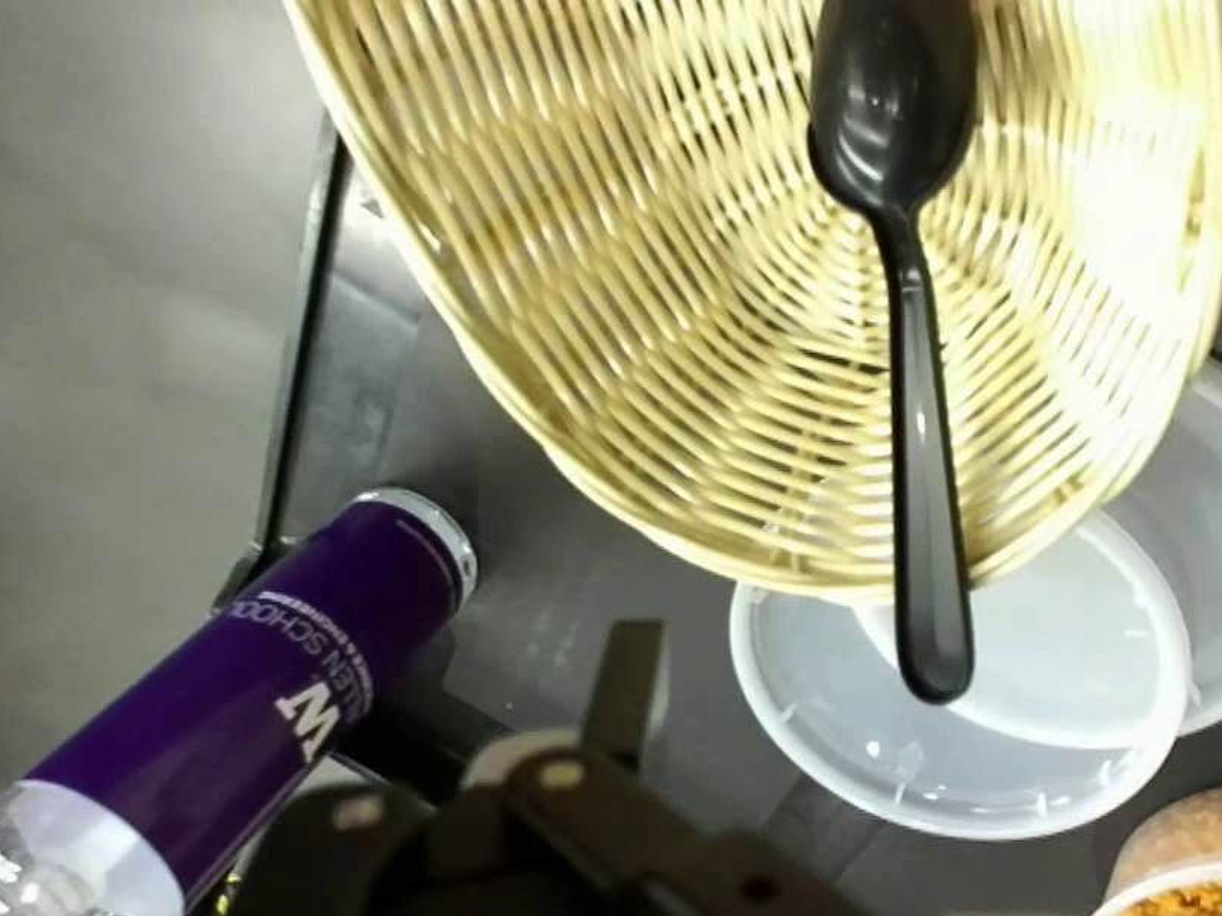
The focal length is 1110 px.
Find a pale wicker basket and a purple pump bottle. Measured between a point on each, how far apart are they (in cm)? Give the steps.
Pale wicker basket: at (707, 303), depth ≈ 26.5 cm
Purple pump bottle: at (271, 680), depth ≈ 28.0 cm
Gap in the image plane ≈ 14.4 cm
Depth gap = 28.0 - 26.5 = 1.5 cm
Straight-line distance = √(gap in the image plane² + depth gap²) = √(14.4² + 1.5²) = 14.5 cm
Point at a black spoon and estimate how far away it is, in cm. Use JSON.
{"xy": [913, 348], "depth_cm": 21.7}
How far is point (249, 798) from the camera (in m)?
0.27
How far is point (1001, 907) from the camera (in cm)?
36.2
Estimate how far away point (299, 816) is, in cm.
10.4
